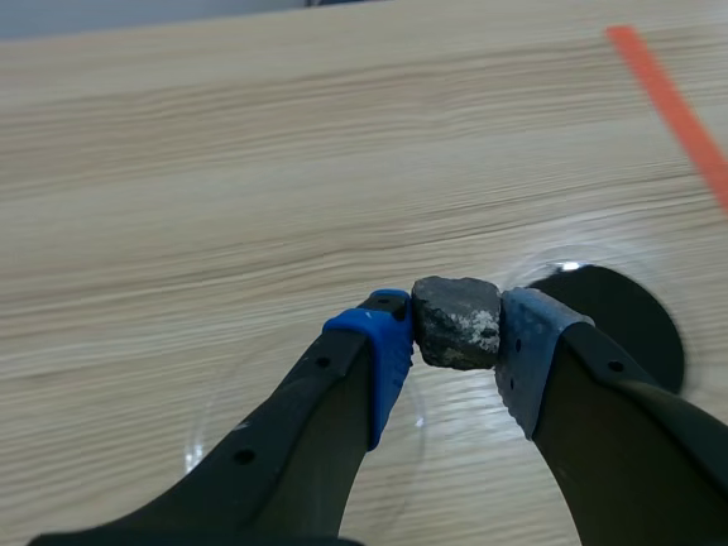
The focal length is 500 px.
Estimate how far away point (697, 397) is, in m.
0.205
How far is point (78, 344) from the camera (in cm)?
21.7
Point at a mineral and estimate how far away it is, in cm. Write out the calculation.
Pixel: (458, 322)
Opposite edges: (453, 368), (456, 278)
Span in pixels = √((456 − 453)² + (368 − 278)²) = 90 px
Real span ≈ 2.5 cm
Depth = focal length × real span / span in pixels = 500 × 2.5 / 90 = 13.9 cm
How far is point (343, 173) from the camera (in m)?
0.267
